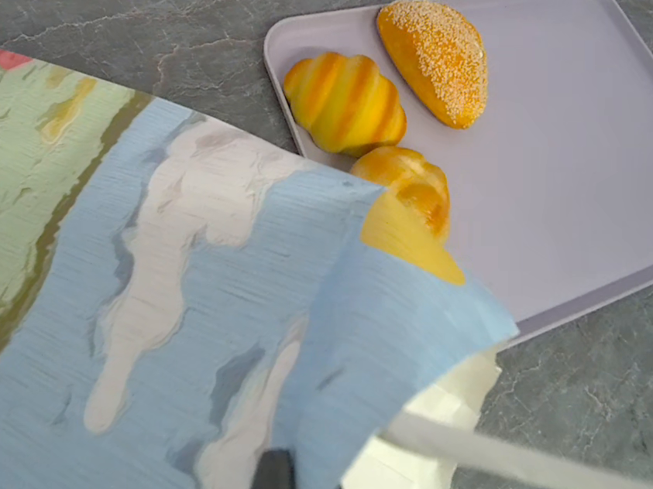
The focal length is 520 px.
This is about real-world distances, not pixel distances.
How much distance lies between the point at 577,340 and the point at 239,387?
1.029 ft

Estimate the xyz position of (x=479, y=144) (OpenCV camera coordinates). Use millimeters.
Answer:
(121, -77, 425)

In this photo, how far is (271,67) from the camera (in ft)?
1.273

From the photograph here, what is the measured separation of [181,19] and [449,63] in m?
0.206

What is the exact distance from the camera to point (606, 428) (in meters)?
0.379

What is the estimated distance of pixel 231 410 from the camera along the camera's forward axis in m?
0.152

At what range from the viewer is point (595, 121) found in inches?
18.67

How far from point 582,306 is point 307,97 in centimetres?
24.4

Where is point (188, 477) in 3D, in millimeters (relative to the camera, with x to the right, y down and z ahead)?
(-38, 59, 148)

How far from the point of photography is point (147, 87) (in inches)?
14.04

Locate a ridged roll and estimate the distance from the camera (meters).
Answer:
(343,104), 0.348 meters

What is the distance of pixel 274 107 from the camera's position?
382 mm

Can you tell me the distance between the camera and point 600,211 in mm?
440

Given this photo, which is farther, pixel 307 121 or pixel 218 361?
pixel 307 121

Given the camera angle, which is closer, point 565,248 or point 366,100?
point 366,100

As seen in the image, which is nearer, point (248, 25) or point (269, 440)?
point (269, 440)

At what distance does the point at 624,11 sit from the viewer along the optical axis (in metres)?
0.553

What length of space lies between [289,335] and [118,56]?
0.958 feet

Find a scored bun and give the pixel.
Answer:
[405,193]
